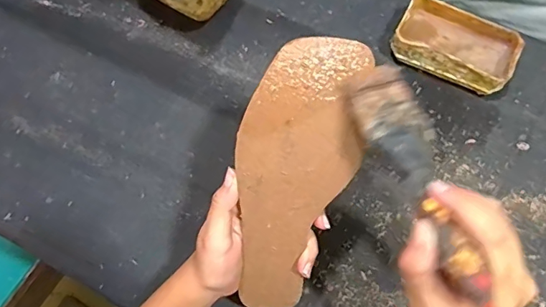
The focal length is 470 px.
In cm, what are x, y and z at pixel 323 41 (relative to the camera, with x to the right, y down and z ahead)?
(3.3, -7.2, 30.2)

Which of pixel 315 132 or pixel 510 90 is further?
pixel 510 90

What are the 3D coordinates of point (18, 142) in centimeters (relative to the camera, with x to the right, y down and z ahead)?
(-27.4, -1.2, 51.8)

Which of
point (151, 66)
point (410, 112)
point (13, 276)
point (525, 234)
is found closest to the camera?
point (410, 112)

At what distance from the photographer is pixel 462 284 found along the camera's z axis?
0.235m

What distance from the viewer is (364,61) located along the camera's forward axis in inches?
12.00

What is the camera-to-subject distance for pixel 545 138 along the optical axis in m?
0.487

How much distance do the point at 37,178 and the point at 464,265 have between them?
44.0cm

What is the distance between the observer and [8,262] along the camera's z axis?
2.457 ft

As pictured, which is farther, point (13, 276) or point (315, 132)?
point (13, 276)

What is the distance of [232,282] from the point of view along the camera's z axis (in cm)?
36.2

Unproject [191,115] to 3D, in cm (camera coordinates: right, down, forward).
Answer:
(-8.8, -4.1, 51.6)

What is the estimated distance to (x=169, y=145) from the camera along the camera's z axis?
50.9cm

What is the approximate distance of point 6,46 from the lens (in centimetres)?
55.2

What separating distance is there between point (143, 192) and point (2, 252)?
15.95 inches

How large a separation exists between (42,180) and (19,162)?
0.034 m

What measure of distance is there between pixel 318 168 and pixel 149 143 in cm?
25.3

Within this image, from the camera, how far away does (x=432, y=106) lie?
51.7 centimetres

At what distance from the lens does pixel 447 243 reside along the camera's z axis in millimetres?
244

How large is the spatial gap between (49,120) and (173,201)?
17.1cm

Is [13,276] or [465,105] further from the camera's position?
[13,276]

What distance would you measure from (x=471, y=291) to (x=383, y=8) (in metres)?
0.389

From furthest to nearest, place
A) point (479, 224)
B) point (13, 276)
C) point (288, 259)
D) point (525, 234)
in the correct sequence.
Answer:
point (13, 276) → point (525, 234) → point (288, 259) → point (479, 224)
